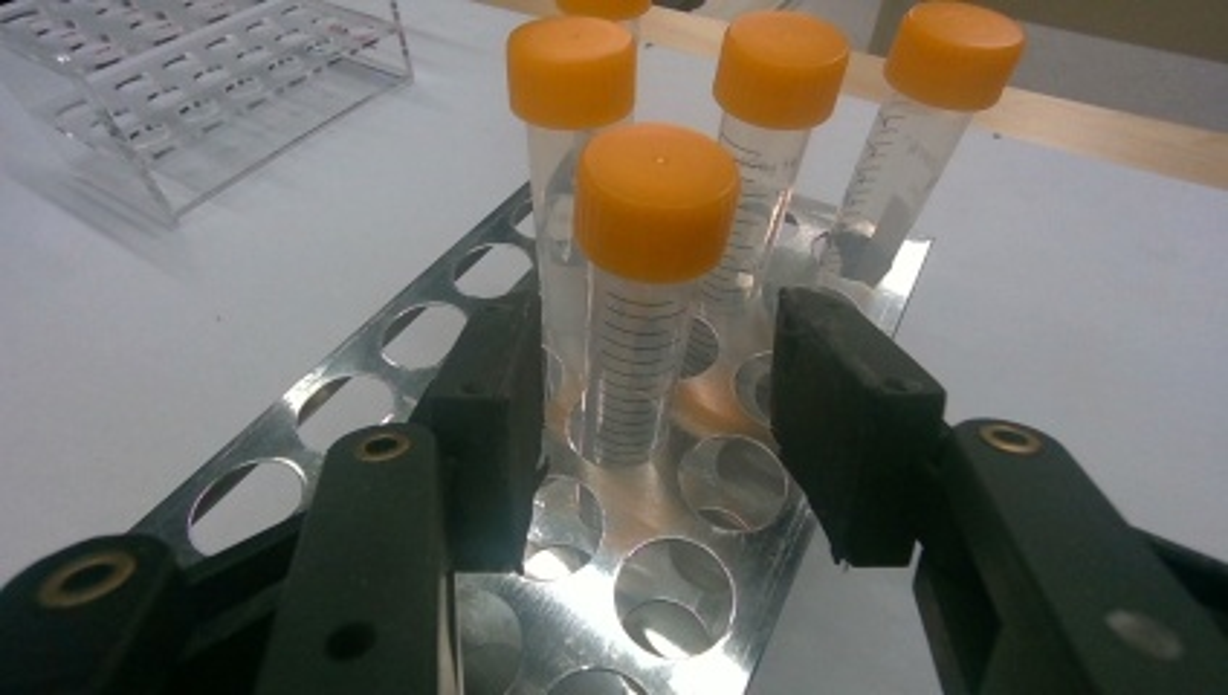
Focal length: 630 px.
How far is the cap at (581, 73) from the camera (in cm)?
10.2
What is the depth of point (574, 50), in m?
0.097
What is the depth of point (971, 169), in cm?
29.9
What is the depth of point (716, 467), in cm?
11.2
